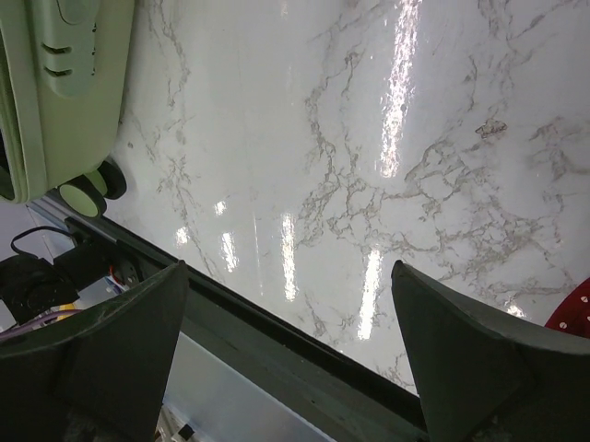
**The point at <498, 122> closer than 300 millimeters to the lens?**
Yep

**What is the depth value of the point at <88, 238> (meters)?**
Somewhere near 0.571 meters.

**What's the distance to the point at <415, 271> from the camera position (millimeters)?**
Estimated at 129 millimeters.

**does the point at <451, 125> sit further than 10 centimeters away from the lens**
Yep

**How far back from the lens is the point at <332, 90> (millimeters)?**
210 millimeters from the camera.

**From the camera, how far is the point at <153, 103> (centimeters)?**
Around 31.9 centimeters.

